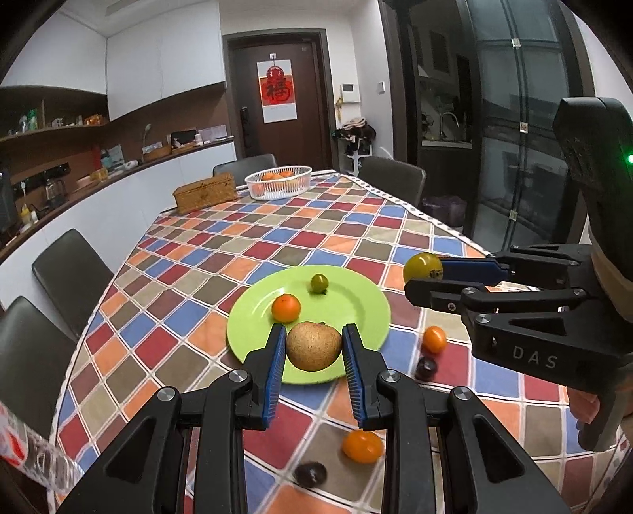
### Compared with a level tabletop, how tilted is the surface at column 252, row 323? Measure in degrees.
20

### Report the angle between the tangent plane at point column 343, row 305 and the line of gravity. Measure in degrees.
87

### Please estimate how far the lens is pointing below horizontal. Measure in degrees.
31

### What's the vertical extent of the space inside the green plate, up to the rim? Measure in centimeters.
1.6

